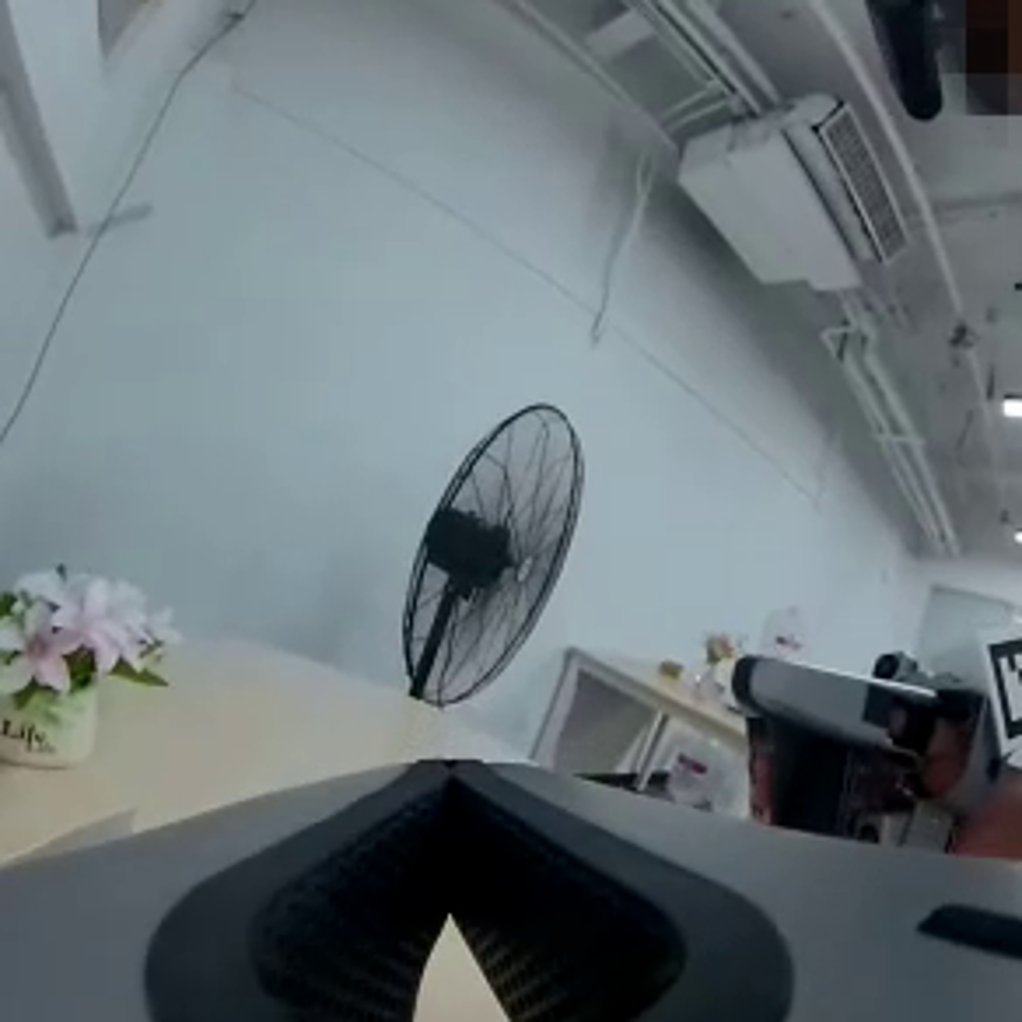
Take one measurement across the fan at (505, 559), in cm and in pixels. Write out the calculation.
Actual span ≈ 36.0 cm
Edge pixels: (428, 529), (555, 579)
Span in pixels = √((555 - 428)² + (579 - 529)²) = 136 px
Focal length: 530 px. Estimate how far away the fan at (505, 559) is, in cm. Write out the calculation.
Distance from the camera = focal length · actual span / span in pixels = 530 · 36.0 / 136 = 140.3 cm
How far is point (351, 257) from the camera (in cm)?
163.9
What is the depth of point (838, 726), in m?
0.211
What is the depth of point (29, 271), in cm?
105.4
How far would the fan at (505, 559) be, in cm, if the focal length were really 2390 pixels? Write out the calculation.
Distance from the camera = focal length · actual span / span in pixels = 2390 · 36.0 / 136 = 632.6 cm
